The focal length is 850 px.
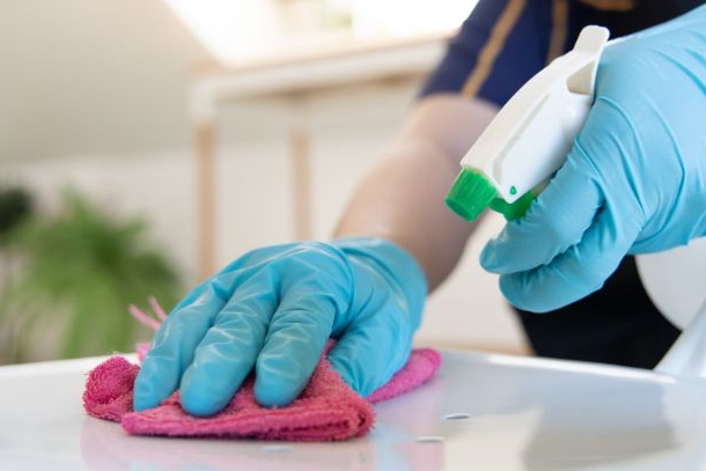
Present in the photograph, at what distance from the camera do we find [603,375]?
50 centimetres

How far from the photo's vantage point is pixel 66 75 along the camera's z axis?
2.94m

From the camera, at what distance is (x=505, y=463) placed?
0.29 meters

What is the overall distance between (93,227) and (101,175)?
490 mm

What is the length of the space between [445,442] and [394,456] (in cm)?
3

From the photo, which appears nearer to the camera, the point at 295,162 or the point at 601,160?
the point at 601,160

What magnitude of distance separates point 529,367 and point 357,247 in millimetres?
138

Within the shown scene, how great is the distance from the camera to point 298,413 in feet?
1.10

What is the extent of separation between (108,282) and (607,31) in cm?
258

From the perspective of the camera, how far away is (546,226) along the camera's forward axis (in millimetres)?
425

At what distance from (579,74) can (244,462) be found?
0.84 feet

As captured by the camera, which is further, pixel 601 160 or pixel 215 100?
pixel 215 100

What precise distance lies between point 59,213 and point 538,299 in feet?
9.84

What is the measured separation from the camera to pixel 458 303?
96.0 inches

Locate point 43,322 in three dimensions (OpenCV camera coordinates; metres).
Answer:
(-1.10, 0.31, 3.02)

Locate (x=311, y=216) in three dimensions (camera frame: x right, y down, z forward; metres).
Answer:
(-0.13, -0.06, 2.68)

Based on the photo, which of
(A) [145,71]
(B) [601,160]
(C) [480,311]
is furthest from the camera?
(A) [145,71]

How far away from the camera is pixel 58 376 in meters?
0.51

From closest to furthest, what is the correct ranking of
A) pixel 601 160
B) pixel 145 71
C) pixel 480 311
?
1. pixel 601 160
2. pixel 480 311
3. pixel 145 71

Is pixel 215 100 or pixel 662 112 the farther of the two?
pixel 215 100

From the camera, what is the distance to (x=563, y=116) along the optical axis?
41 cm

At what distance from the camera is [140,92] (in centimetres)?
294

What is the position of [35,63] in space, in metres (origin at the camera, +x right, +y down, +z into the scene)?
(-1.08, -0.58, 2.89)
